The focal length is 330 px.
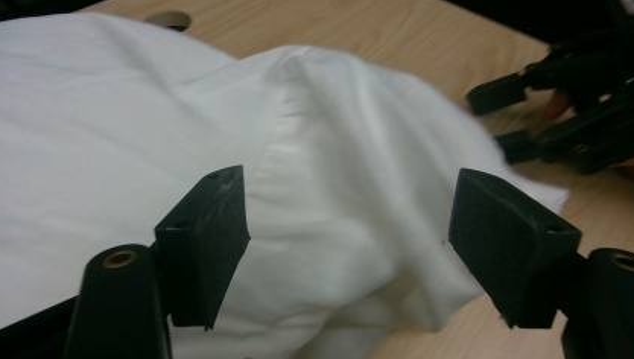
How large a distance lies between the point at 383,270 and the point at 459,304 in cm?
3.0

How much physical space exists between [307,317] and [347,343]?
0.210 ft

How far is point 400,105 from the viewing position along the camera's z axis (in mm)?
138

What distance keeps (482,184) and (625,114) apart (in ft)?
0.527

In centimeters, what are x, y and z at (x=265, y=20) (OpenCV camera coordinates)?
(-5.5, -16.9, 34.8)

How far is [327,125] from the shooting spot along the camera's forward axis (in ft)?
0.474

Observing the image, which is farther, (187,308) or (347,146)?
(347,146)

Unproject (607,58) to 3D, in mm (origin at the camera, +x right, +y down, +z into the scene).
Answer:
(181, -75, 203)

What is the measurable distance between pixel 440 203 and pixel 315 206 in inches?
1.93

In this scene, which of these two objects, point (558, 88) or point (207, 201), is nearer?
point (207, 201)

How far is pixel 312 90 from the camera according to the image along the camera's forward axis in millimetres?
150

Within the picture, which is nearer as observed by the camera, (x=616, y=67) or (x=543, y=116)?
(x=616, y=67)

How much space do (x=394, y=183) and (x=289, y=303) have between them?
0.060m

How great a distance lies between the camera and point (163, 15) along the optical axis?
35.2 cm

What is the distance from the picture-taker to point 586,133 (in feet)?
0.626

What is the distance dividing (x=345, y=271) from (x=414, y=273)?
0.095 ft

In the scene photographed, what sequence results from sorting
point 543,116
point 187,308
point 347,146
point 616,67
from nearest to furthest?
point 187,308 < point 347,146 < point 616,67 < point 543,116

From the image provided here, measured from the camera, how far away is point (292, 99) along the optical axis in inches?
6.11

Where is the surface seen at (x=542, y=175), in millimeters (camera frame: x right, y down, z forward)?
(169, -3, 245)

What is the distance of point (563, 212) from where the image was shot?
0.226 m

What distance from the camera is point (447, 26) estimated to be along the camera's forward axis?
34.6 centimetres

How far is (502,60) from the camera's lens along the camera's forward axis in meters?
0.316

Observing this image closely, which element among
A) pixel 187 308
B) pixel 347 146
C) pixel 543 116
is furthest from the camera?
pixel 543 116
